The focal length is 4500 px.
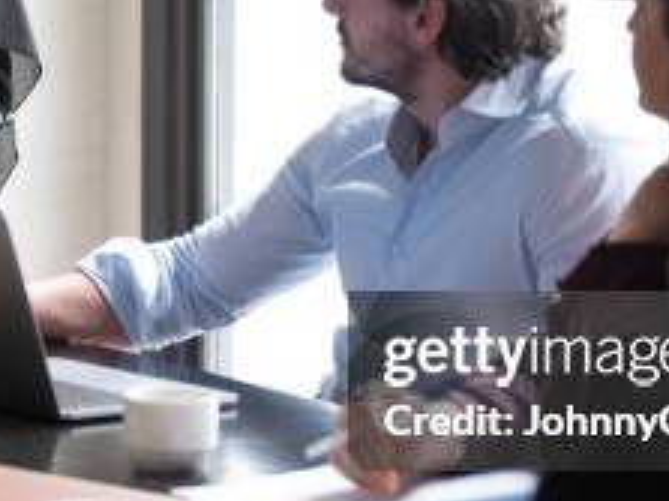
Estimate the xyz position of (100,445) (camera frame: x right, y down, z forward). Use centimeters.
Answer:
(-23, 19, 433)

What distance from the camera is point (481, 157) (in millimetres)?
5148

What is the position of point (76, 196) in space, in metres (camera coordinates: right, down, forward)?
(-0.55, -0.11, 9.56)

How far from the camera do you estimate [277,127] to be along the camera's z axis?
9.18 metres

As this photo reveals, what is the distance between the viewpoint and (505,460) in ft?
13.6

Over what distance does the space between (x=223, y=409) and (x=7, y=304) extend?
28cm

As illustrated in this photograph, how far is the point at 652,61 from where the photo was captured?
4.04 meters

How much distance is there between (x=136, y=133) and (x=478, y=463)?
5534 mm

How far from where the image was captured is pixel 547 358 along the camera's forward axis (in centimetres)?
414

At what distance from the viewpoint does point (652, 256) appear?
3.86 meters

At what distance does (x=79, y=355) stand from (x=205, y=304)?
320mm

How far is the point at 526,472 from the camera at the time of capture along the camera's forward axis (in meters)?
3.83

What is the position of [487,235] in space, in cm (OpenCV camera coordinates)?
(17, -2, 506)

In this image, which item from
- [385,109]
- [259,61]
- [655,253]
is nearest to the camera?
[655,253]

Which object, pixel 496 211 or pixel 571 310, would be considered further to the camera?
pixel 496 211

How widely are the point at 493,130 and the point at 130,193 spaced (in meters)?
4.46

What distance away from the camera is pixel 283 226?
561 centimetres

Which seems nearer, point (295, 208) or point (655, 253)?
point (655, 253)

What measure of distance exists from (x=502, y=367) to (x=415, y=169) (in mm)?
892

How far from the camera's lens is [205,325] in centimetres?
559

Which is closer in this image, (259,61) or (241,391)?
(241,391)

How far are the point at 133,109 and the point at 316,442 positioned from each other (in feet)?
17.1

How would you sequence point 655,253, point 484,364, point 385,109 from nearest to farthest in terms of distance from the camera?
1. point 655,253
2. point 484,364
3. point 385,109
